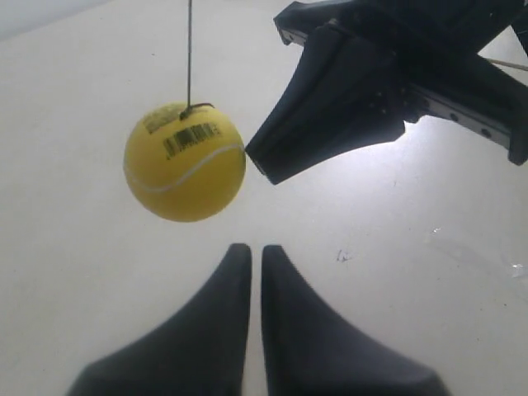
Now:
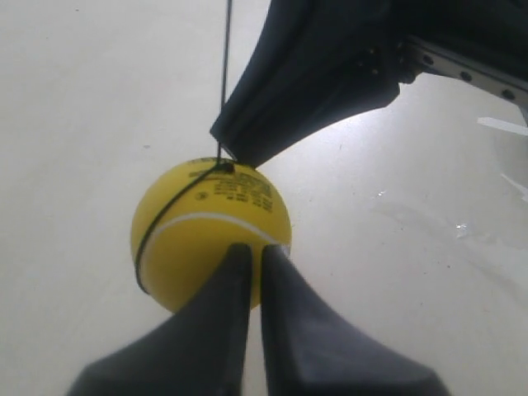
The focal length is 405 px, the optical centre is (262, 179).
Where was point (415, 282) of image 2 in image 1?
[472, 319]
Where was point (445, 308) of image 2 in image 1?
[503, 346]
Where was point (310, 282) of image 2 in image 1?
[369, 312]
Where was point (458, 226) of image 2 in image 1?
[514, 265]
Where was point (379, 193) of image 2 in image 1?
[434, 230]
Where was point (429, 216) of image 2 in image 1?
[485, 255]
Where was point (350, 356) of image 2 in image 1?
on the gripper
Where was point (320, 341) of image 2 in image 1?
on the gripper
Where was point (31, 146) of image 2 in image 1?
[118, 176]
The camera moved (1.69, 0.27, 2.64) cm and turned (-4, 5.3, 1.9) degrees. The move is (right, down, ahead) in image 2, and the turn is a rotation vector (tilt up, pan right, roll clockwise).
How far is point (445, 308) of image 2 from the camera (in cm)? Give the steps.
Match in image 1: (503, 346)
Lens distortion: small
Without the rotation = (503, 346) rotated by (4, -5.3, -1.9) degrees = (454, 300)
Parallax in x = 454 - 445 = 9 px, too small to triangulate
Estimated depth ≈ 24.2 cm
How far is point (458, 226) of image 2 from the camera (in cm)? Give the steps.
Match in image 1: (514, 265)
Lens distortion: small
Without the rotation = (514, 265) rotated by (4, -5.3, -1.9) degrees = (464, 225)
Parallax in x = 464 - 458 = 6 px, too small to triangulate
Estimated depth ≈ 29.4 cm
